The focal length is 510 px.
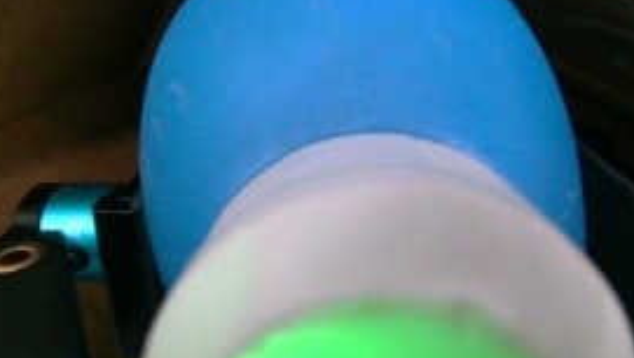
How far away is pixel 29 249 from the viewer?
0.072m

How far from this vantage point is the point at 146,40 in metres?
0.202

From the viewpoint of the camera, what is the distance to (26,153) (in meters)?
0.134

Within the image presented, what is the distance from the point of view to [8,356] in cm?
5.7

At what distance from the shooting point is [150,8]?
0.187m

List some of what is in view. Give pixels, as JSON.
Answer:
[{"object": "blue bottle", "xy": [361, 94]}]

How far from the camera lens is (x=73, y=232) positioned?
8.2 centimetres

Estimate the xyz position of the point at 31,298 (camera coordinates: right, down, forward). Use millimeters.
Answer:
(-35, 15, 64)

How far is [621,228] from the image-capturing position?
84mm

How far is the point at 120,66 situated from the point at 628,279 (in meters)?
0.177

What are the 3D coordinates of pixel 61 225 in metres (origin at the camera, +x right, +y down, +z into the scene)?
(-0.040, 0.007, 0.082)

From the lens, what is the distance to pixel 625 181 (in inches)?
3.27

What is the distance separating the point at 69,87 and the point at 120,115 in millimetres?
20
